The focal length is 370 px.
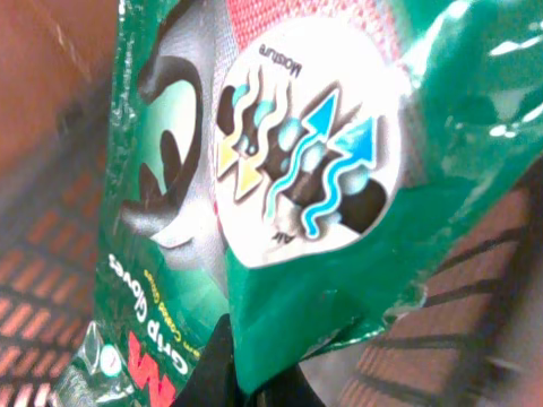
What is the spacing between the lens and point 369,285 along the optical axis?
64 mm

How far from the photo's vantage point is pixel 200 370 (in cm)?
6.6

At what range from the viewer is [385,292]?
64 millimetres

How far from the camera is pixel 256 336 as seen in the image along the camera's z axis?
6.8 cm

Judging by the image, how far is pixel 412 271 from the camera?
6.3cm

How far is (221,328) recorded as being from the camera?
0.275 feet
